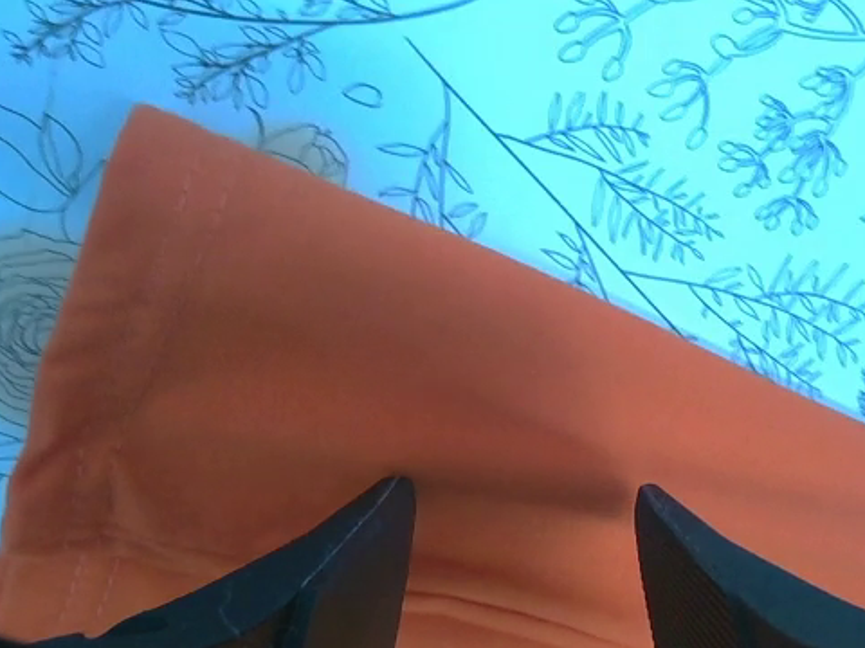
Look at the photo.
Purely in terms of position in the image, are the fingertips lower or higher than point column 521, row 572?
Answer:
higher
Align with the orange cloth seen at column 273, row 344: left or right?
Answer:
left
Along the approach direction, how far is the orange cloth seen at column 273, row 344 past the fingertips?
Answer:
approximately 1.7 cm
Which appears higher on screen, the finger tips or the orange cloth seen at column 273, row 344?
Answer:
the orange cloth seen at column 273, row 344
